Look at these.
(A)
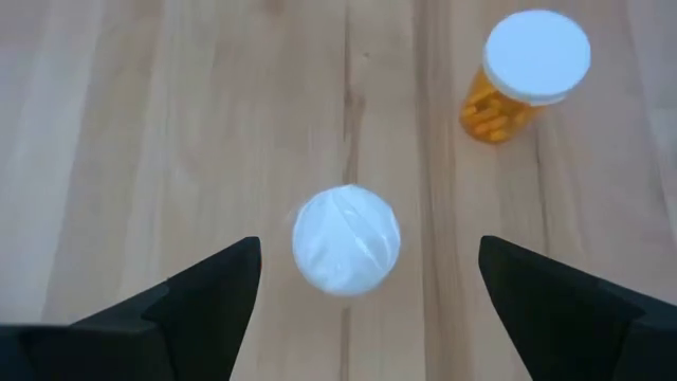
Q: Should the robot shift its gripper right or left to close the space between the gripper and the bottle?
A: right
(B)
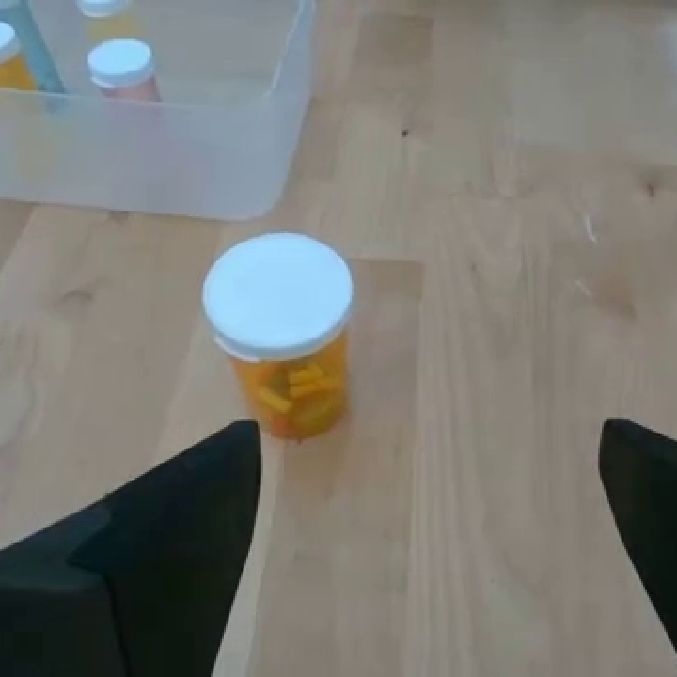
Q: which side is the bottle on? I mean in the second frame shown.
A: left
